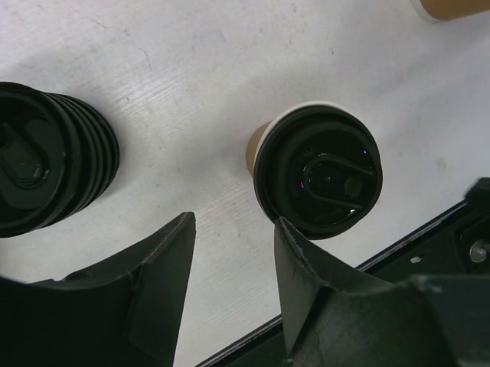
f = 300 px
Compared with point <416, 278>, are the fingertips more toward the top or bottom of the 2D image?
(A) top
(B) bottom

A

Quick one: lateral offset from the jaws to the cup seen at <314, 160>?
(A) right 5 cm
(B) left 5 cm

A

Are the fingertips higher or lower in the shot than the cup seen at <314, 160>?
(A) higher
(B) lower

B

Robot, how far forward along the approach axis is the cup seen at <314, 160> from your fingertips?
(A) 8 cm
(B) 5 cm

B

